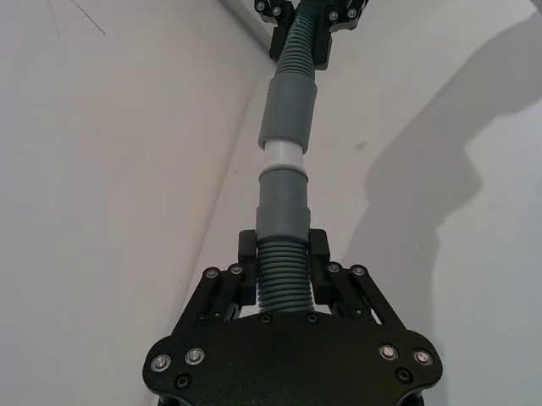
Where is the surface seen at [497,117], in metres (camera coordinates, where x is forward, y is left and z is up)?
(0.313, -0.216, 0.083)

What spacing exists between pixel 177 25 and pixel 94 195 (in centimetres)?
43.9

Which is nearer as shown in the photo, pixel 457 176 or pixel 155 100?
pixel 457 176

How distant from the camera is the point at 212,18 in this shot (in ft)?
2.69

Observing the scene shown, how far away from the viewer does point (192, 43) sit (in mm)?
754

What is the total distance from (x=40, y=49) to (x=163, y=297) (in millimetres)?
441

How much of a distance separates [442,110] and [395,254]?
0.582ft

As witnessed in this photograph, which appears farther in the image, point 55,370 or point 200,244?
point 200,244

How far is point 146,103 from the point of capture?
2.081ft

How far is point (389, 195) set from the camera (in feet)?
1.16

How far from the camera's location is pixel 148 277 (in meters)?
0.57

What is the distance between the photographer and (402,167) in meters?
0.36

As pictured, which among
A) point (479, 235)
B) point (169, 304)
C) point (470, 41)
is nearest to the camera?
point (479, 235)

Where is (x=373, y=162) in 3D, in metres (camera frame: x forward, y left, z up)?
(0.401, -0.125, 0.050)

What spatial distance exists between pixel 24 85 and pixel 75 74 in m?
0.08

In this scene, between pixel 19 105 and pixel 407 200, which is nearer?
pixel 407 200

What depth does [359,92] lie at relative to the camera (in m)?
0.50

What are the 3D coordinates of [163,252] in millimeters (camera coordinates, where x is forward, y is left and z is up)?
(599, 191, -86)

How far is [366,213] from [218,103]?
1.732 ft

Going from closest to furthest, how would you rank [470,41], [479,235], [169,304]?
[479,235], [470,41], [169,304]

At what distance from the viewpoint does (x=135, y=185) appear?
583mm

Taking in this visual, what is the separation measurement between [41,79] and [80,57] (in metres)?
0.08

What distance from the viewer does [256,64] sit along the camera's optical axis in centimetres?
90.6
